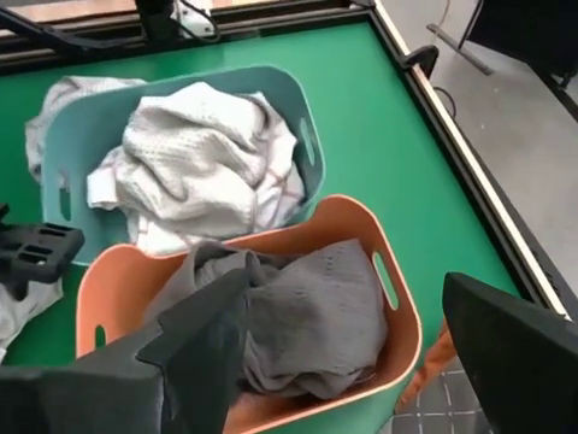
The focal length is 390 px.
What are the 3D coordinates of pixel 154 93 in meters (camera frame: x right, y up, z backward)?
(-0.162, 0.149, -0.484)

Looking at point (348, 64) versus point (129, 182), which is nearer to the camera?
point (129, 182)

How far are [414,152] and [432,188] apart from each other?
0.219 ft

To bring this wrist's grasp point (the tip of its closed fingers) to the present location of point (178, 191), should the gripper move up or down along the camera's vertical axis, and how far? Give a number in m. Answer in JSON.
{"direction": "up", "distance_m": 0.047}

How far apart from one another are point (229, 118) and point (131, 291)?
21.6cm

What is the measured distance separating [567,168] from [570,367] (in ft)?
6.59

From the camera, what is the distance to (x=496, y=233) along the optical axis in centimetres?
49.2

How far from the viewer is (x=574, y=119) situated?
5.905 feet

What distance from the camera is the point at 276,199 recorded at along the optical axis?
485 millimetres

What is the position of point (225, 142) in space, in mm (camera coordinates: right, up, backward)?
(-73, 86, -460)

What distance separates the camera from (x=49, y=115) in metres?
0.57

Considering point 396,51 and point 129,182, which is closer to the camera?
point 129,182

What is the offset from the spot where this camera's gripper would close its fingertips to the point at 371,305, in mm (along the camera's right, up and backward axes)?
(57, -61, -241)

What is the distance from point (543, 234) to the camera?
148.4 cm

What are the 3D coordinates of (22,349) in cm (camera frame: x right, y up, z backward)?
(-28.9, -14.3, -43.8)

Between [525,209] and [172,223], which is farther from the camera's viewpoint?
[525,209]

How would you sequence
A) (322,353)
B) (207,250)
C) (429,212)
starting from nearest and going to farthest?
(322,353) < (207,250) < (429,212)

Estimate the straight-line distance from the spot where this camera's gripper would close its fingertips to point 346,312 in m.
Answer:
0.24

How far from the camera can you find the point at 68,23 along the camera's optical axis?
0.70 meters

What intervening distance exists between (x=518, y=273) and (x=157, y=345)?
20.04 inches

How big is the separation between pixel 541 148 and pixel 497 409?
200.6 centimetres

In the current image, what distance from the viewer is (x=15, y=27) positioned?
0.59m

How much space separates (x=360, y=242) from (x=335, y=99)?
0.32 m

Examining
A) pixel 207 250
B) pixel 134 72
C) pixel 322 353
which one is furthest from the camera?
pixel 134 72

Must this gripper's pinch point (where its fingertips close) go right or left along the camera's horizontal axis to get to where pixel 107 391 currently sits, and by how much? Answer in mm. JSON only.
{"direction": "left", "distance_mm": 39}

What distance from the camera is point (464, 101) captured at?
73.36 inches

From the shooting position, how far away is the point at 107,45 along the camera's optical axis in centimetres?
65.6
